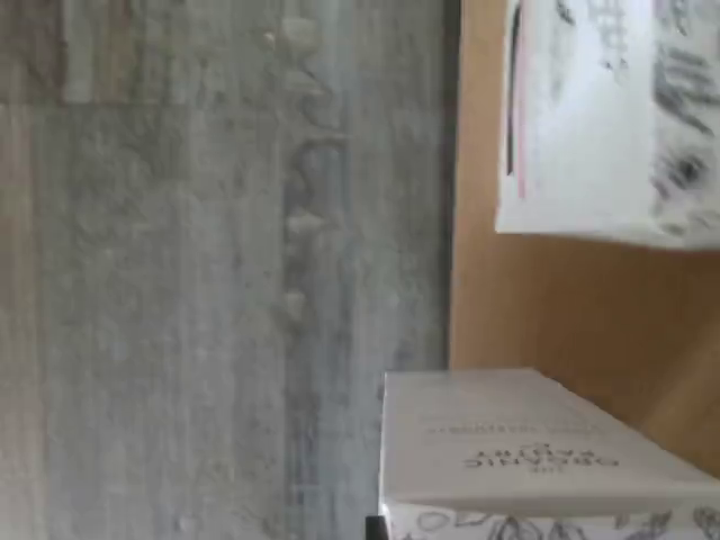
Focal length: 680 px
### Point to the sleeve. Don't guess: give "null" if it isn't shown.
null

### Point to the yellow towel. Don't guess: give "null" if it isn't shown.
null

